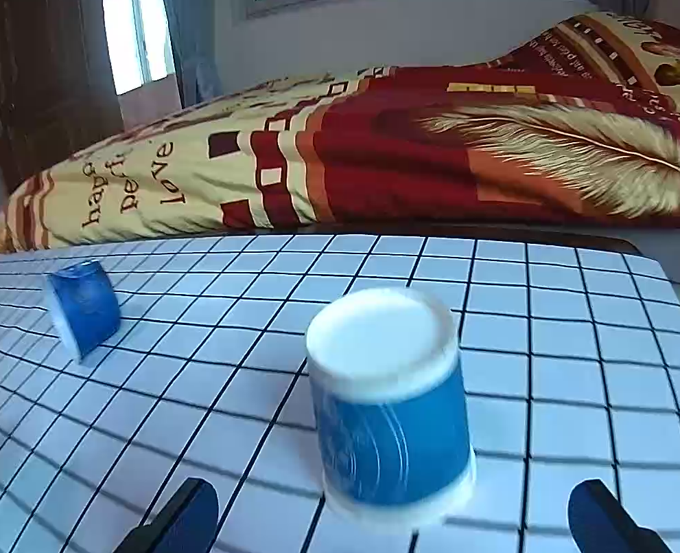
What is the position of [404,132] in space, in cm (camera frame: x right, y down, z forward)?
(6.6, -15.9, 44.1)

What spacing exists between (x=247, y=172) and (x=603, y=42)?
1.186 metres

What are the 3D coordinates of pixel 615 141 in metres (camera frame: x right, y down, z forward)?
(0.287, -0.163, 0.370)

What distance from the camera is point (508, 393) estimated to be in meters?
0.210

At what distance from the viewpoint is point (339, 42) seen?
1.728 metres

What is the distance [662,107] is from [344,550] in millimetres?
887

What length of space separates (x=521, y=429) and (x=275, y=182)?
0.381m

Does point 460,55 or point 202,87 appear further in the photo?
point 202,87

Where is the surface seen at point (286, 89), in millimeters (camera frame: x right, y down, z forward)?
(-191, -636, 1323)

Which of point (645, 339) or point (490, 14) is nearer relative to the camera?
point (645, 339)

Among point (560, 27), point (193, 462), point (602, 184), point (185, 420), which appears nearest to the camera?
point (193, 462)

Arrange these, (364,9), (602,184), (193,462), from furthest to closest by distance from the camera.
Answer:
(364,9) > (602,184) > (193,462)

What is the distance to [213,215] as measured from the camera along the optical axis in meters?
0.517

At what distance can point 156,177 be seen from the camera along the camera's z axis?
20.99 inches

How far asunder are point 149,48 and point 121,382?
3.540 metres

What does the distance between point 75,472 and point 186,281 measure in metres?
0.220

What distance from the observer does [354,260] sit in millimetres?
369

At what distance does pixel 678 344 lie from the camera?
0.697 ft

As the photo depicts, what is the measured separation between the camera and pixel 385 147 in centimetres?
43.6

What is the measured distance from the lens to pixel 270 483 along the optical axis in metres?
0.187

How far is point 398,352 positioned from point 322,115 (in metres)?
0.448

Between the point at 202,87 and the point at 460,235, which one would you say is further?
the point at 202,87

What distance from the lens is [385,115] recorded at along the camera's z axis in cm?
47.9
